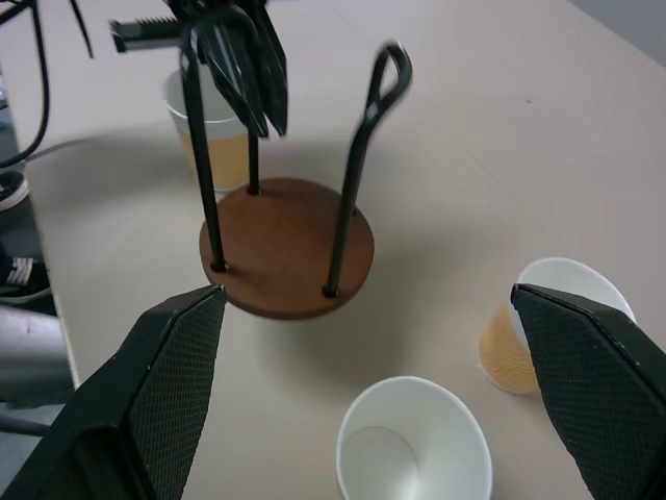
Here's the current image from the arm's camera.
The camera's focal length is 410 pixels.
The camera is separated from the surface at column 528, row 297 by 10 centimeters.
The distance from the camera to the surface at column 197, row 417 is 8 centimeters.
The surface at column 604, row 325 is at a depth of 7 centimeters.
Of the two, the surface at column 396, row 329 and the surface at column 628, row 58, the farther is the surface at column 628, row 58.
